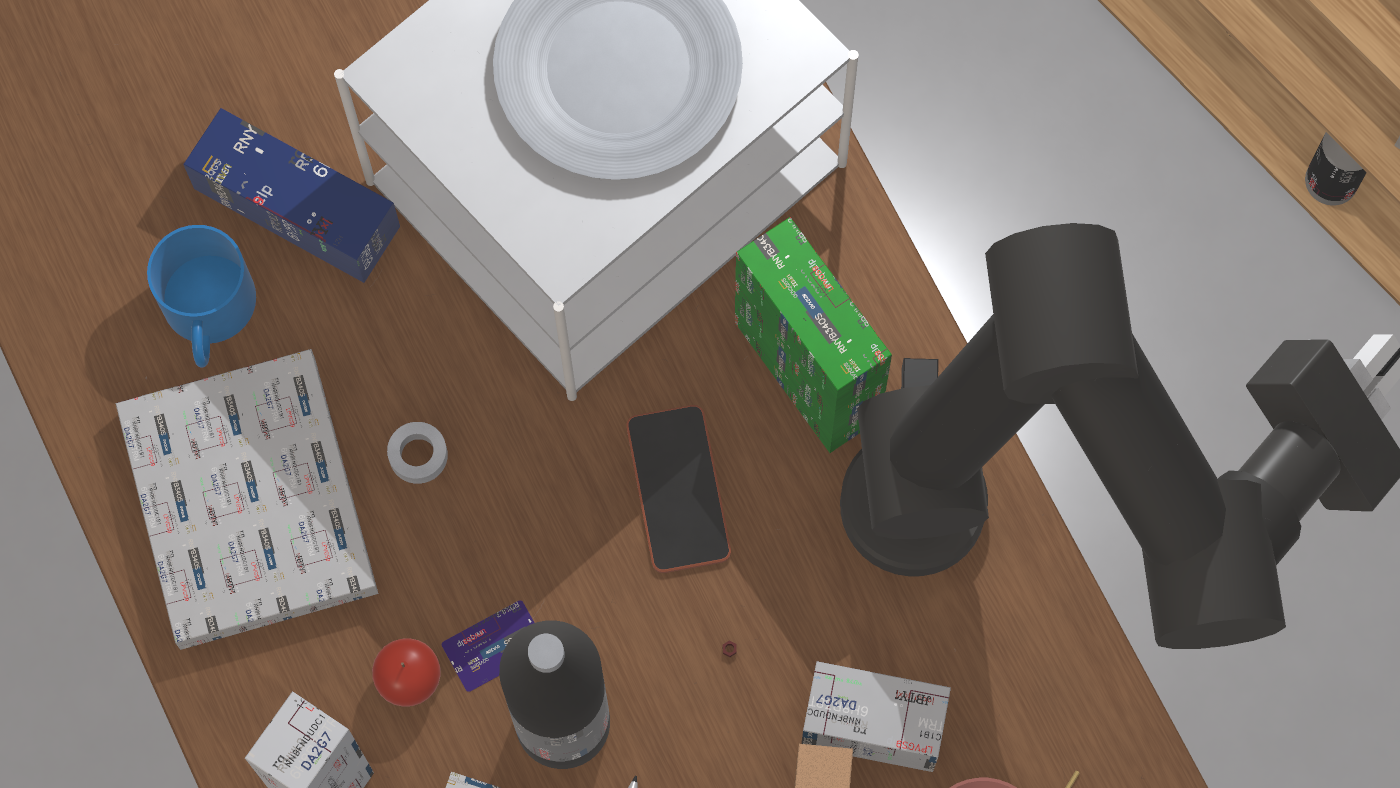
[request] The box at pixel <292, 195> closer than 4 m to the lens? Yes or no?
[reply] Yes
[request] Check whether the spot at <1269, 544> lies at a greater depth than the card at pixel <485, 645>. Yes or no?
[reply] No
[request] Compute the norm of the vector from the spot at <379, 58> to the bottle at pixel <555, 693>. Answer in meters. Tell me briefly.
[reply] It's about 0.60 m.
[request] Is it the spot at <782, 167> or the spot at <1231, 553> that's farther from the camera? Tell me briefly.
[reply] The more distant is the spot at <782, 167>.
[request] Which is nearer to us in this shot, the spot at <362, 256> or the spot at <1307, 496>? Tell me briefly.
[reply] The closer one is the spot at <1307, 496>.
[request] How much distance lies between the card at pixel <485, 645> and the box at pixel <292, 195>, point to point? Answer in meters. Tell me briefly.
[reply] Roughly 0.47 m in a straight line.
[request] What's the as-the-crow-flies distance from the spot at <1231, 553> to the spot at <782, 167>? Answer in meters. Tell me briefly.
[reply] It's about 0.66 m.
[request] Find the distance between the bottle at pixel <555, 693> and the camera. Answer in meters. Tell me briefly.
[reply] Close to 2.72 m.
